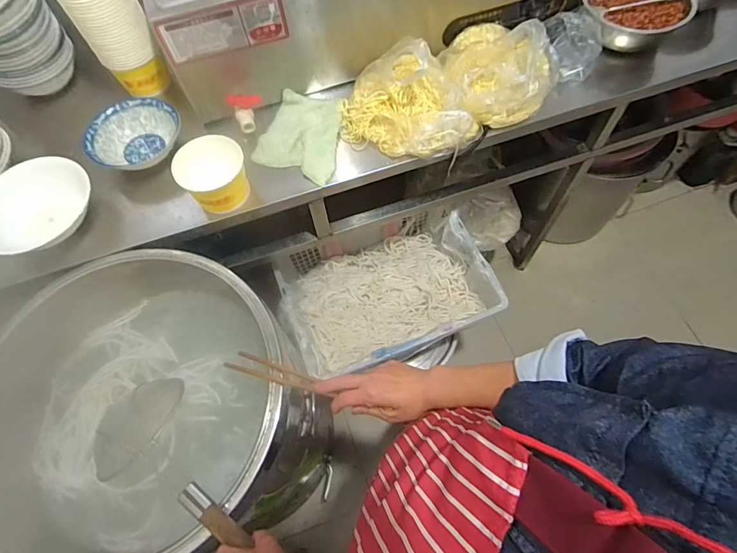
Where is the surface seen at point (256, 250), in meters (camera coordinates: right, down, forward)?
(-0.252, -0.057, 0.957)

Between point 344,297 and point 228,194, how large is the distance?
0.41 metres

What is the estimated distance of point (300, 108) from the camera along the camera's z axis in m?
0.86

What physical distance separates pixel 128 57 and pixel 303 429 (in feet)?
2.62

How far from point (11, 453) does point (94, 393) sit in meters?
0.14

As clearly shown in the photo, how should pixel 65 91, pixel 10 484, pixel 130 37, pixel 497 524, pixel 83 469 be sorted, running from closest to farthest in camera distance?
pixel 497 524 < pixel 10 484 < pixel 83 469 < pixel 130 37 < pixel 65 91

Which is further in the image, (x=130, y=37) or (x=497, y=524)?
(x=130, y=37)

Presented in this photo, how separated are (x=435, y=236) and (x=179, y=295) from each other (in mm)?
649

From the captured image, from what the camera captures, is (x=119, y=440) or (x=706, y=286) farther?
(x=706, y=286)

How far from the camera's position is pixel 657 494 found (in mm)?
188

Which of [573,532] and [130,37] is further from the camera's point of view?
[130,37]

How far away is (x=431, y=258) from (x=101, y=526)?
861mm

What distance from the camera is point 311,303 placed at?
3.459 ft

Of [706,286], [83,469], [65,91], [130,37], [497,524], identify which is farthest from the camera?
[706,286]

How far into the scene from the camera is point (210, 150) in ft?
2.38

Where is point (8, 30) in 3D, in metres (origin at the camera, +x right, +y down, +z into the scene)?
(-0.689, -0.471, 0.817)

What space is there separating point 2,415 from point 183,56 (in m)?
0.65

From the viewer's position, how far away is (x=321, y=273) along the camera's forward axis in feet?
3.68

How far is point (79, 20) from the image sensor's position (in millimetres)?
778

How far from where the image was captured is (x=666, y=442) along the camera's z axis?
0.19 meters

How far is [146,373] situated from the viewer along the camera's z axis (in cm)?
79.9

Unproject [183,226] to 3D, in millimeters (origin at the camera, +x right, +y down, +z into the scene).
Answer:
(-347, -94, 800)

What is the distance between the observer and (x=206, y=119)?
86.8 cm
